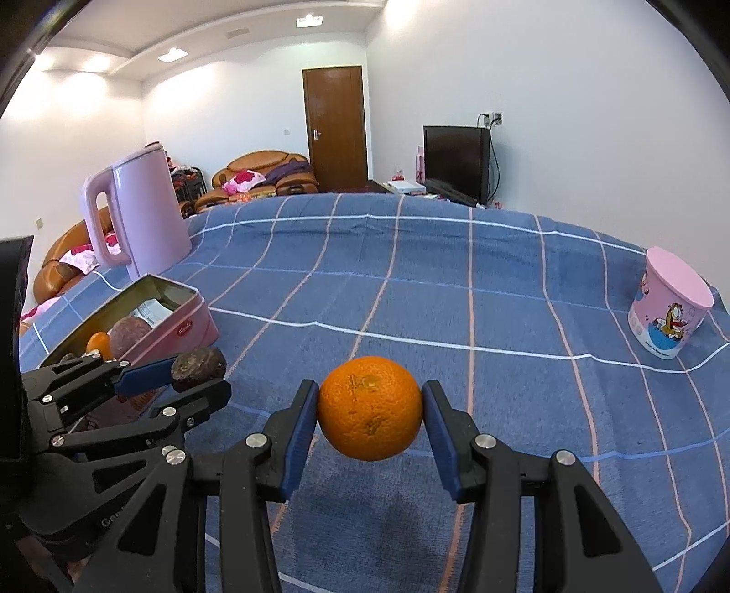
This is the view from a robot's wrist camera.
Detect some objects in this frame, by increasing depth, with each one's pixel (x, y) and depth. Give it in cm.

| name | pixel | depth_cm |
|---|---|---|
| pink metal box | [190, 325] | 20.3 |
| black television | [457, 158] | 146.4 |
| pink floral pillow | [243, 181] | 290.2 |
| brown leather sofa | [263, 162] | 317.6 |
| brown wooden door | [334, 101] | 324.8 |

